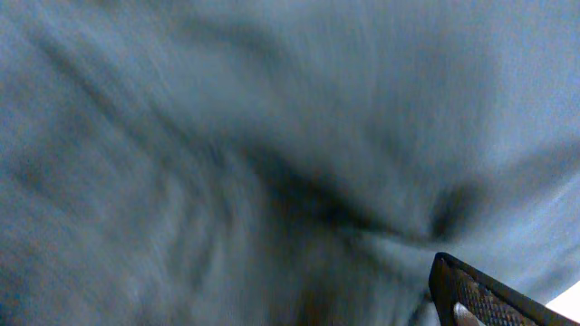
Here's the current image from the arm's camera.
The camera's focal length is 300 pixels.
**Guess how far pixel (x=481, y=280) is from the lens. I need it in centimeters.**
about 7.3 cm

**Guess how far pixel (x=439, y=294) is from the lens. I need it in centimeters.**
about 9.0 cm

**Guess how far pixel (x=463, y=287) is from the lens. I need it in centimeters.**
about 7.8 cm

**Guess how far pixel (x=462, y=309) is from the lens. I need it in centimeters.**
about 8.1 cm

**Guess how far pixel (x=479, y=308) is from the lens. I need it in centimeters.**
about 7.2 cm

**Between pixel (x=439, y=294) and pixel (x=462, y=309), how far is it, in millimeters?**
about 10 mm

